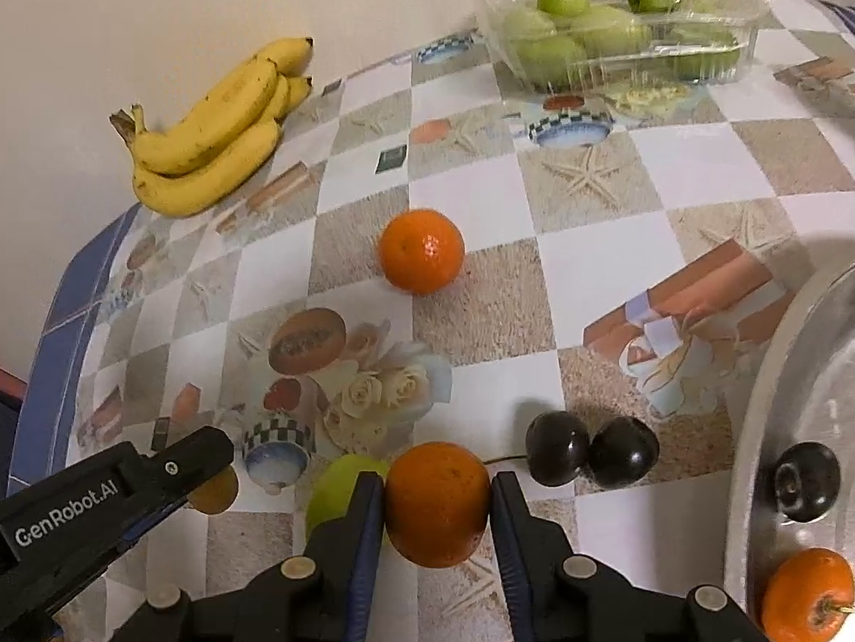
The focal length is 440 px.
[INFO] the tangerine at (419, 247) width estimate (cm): 3.9
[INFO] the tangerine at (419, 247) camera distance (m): 0.191
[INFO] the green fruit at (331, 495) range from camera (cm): 16.2
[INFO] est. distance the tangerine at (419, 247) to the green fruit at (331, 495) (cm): 11.1
